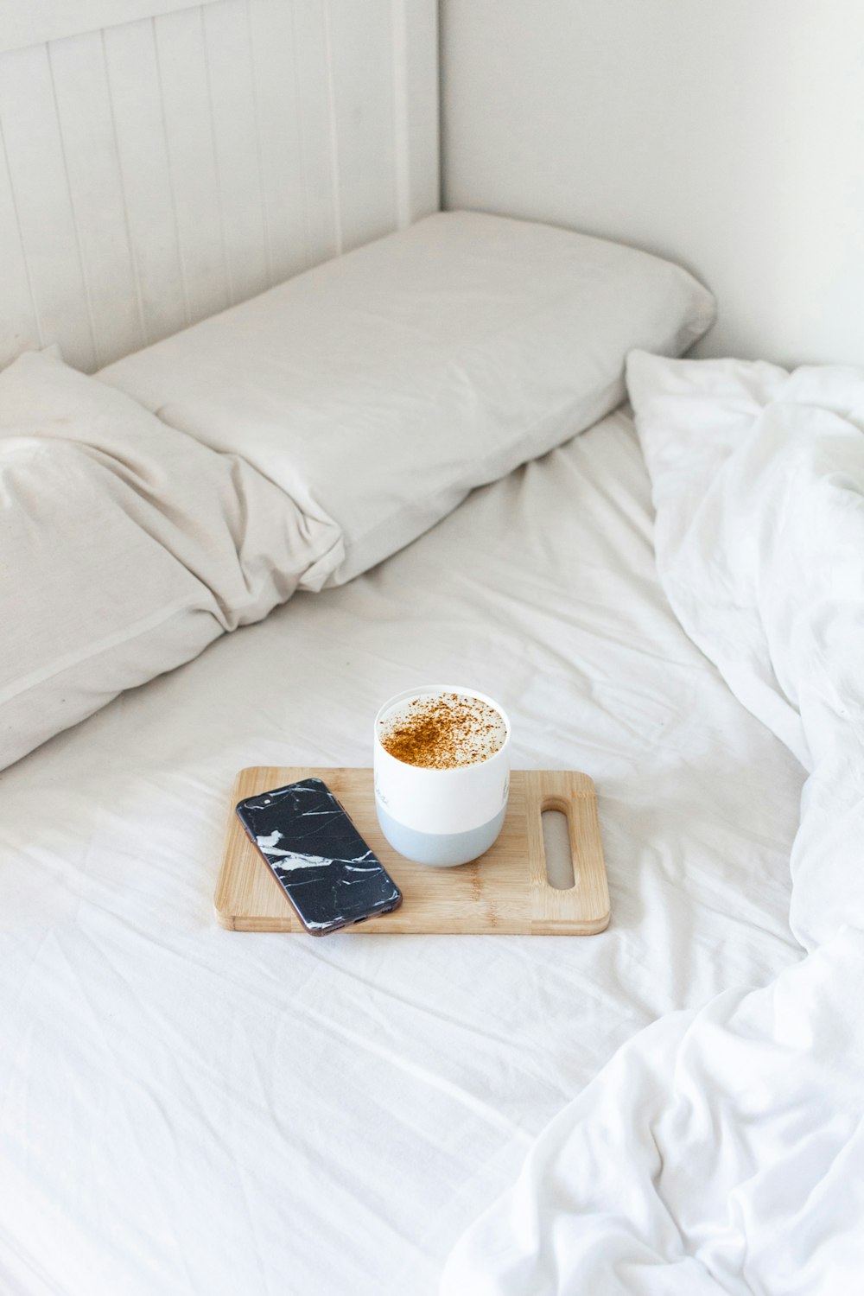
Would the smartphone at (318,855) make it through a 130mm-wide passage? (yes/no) yes
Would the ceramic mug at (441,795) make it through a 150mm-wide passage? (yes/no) yes
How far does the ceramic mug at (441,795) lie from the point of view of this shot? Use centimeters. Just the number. 121.2
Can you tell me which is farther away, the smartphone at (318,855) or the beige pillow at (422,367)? beige pillow
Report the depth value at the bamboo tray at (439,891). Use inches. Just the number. 49.2
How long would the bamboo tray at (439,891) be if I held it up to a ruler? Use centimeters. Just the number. 26.8
